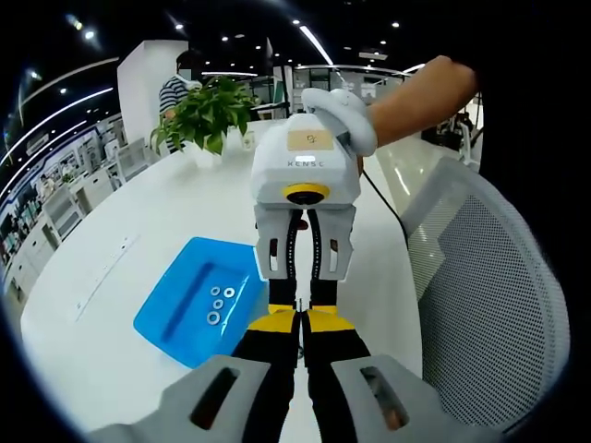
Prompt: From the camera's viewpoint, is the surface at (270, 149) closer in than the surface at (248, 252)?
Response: yes

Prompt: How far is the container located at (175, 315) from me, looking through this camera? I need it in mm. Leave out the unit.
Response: 207

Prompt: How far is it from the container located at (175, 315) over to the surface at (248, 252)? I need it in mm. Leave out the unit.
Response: 143

